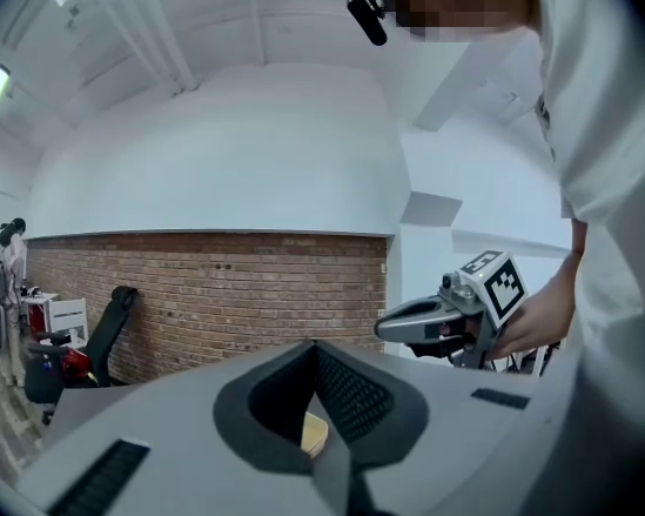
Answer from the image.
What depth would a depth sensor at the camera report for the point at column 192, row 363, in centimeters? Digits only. 97.8
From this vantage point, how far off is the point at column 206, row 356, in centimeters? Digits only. 99.9
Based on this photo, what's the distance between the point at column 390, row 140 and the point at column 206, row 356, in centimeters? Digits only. 198.3
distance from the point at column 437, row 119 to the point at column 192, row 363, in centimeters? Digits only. 238.6
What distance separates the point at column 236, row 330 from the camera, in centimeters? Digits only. 104.5
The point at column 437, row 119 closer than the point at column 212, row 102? yes
